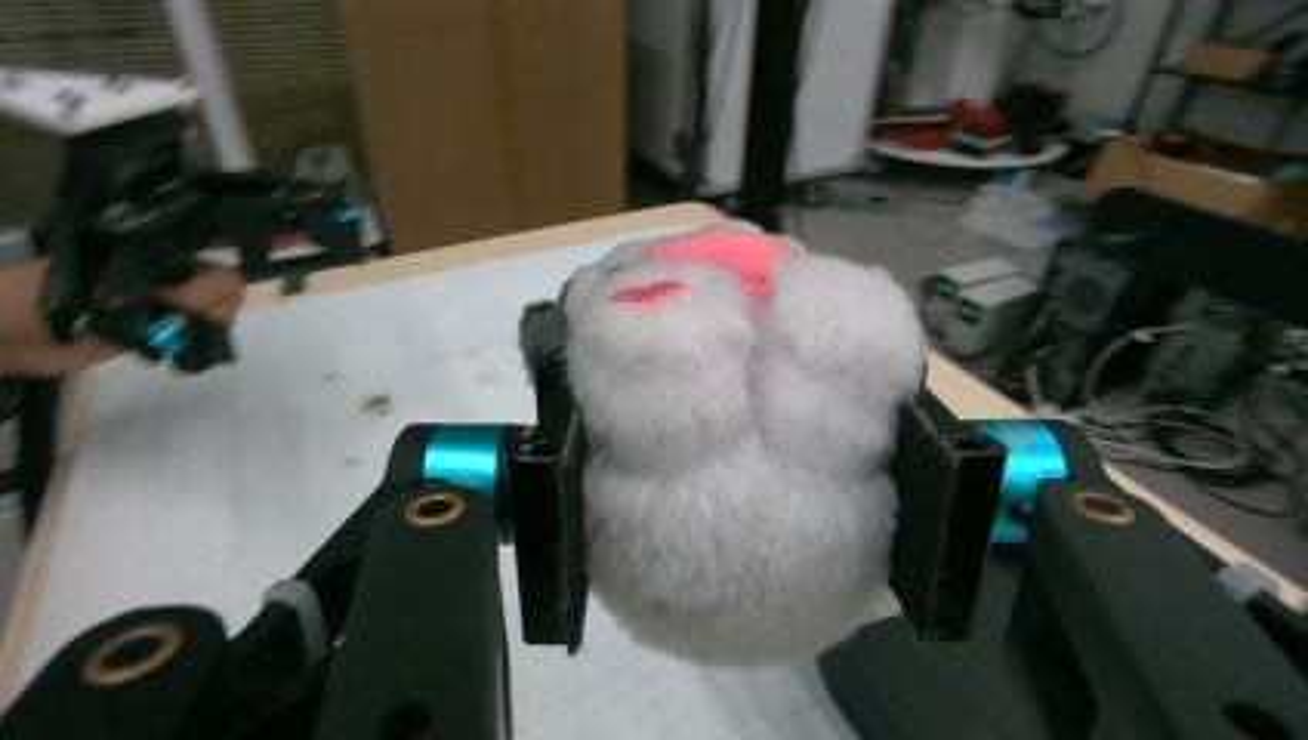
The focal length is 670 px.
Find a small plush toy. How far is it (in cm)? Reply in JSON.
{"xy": [748, 346], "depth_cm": 8.3}
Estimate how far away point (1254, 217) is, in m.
1.897
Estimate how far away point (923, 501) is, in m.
0.080
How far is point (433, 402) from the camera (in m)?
0.445
